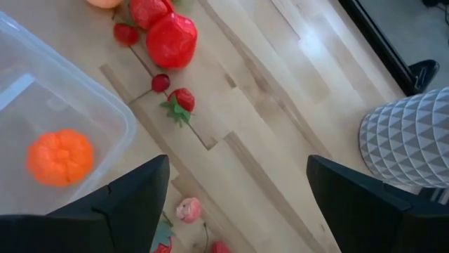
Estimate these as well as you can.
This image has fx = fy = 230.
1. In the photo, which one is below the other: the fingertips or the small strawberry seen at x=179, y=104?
The fingertips appear below the small strawberry seen at x=179, y=104 in the photo.
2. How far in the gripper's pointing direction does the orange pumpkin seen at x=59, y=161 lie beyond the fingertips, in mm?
79 mm in the pointing direction.
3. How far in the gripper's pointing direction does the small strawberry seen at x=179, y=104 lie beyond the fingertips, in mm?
152 mm in the pointing direction.
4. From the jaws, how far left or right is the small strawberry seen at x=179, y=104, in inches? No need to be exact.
Maybe 2 in to the left.
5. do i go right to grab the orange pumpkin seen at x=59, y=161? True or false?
False.
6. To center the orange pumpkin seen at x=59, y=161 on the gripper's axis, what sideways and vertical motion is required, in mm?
You'd move 154 mm to the left and 43 mm down.
